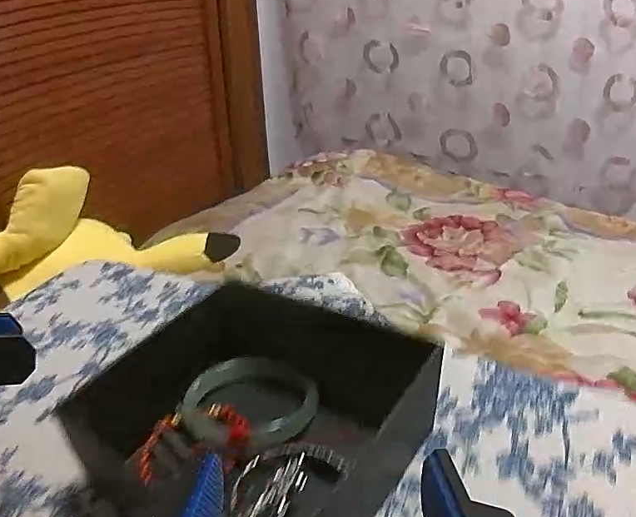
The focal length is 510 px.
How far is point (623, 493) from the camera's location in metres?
0.195

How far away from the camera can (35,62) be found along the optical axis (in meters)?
0.819

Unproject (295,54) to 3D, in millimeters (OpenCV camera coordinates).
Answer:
(-99, -929, 2201)

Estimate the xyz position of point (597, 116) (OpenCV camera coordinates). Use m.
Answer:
(1.043, -0.572, 1.694)

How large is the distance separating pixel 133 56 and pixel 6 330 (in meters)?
1.032

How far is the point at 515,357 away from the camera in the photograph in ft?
2.323

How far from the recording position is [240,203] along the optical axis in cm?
123.2

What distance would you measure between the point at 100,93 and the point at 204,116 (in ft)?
1.139

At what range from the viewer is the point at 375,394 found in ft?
0.811

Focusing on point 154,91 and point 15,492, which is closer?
point 15,492

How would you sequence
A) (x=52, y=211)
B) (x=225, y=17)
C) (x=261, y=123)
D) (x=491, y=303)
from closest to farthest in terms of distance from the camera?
(x=52, y=211)
(x=491, y=303)
(x=225, y=17)
(x=261, y=123)

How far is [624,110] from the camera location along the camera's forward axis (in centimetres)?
162.5

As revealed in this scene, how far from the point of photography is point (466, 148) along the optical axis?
2.016 metres

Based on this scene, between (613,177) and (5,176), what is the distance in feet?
6.414

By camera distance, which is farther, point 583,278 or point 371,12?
point 371,12

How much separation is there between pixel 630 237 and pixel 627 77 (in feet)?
2.912

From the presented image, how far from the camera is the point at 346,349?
25.1 centimetres

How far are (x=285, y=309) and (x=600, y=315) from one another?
0.759 metres

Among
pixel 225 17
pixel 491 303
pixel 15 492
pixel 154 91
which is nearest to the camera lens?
pixel 15 492

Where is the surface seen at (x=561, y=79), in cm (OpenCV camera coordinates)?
(90.5, -70.7, 170.9)

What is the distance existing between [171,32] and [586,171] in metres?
1.555

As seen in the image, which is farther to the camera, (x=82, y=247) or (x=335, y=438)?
(x=82, y=247)

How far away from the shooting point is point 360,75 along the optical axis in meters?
2.103
